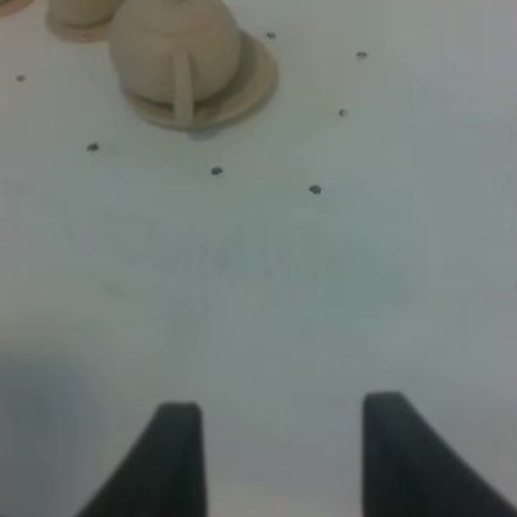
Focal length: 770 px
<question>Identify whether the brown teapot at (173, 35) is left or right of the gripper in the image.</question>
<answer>left</answer>
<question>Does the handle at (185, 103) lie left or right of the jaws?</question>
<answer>left</answer>
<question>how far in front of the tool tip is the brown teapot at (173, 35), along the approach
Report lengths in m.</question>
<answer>0.397 m</answer>
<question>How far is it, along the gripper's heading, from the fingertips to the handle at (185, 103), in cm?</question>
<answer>39.1 cm</answer>
